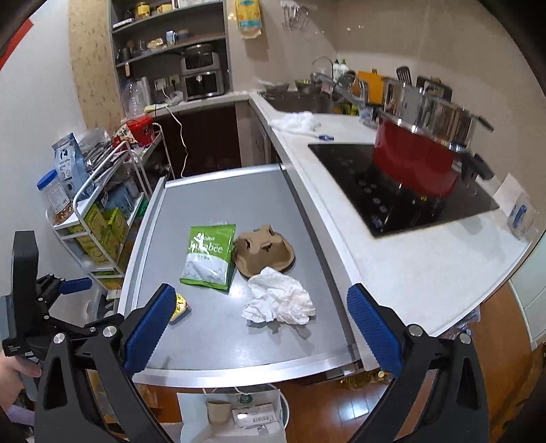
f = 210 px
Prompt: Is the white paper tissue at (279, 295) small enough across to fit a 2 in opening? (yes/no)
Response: No

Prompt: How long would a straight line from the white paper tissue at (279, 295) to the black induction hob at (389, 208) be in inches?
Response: 8.5 in

